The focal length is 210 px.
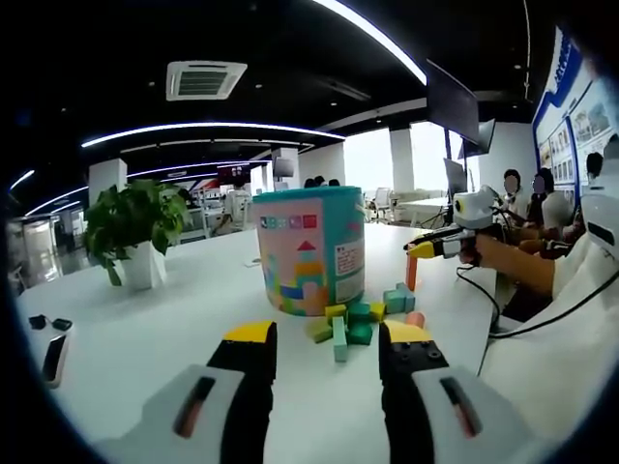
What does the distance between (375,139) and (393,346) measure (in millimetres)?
5872

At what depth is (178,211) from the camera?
481 millimetres

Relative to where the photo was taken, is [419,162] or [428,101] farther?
[419,162]

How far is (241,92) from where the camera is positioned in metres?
2.693

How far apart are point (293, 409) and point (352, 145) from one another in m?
6.206

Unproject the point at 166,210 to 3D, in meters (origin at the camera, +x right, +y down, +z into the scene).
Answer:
(-0.442, -0.072, 0.453)

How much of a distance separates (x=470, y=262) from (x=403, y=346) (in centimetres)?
36.3

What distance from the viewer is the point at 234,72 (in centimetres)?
166.2

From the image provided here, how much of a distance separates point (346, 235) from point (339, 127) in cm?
586.2

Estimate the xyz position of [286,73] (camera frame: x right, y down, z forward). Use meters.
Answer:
(-0.560, -2.534, 2.422)

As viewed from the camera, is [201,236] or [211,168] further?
[211,168]

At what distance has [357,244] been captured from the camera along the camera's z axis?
1.060ft

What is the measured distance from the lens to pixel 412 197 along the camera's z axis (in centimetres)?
447.5

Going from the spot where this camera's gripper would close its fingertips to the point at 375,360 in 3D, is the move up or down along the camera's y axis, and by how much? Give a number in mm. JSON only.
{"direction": "down", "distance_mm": 103}

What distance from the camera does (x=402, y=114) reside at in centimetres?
429.9

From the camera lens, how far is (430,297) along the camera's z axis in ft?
1.106

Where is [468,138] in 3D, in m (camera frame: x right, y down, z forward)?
(0.887, -0.588, 0.898)

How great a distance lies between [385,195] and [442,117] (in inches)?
151.19

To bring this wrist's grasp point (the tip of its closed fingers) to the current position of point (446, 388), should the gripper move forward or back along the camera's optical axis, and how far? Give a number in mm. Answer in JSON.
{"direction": "back", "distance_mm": 77}

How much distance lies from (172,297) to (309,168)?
6.639 meters

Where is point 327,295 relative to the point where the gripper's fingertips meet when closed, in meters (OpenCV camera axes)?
(0.010, 0.044, 0.188)

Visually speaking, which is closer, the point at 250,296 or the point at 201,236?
the point at 250,296

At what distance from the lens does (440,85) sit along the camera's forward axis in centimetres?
69.8

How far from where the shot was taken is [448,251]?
1.012ft

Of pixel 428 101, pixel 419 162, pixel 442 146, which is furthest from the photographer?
pixel 419 162

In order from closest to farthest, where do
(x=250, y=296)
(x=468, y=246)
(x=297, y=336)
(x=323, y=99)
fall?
(x=297, y=336) < (x=468, y=246) < (x=250, y=296) < (x=323, y=99)

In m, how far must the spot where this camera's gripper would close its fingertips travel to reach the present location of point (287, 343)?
0.172
